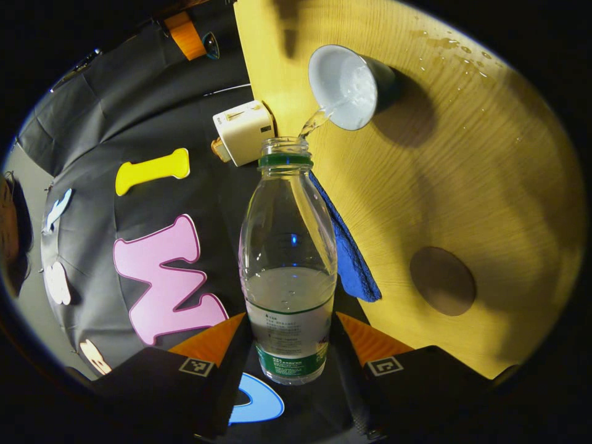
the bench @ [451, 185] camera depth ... 4 inches
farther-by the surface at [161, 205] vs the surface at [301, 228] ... 15 inches
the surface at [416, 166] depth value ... 5 inches
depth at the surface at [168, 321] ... 14 inches
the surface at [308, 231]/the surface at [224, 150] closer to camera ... The surface at [308, 231]
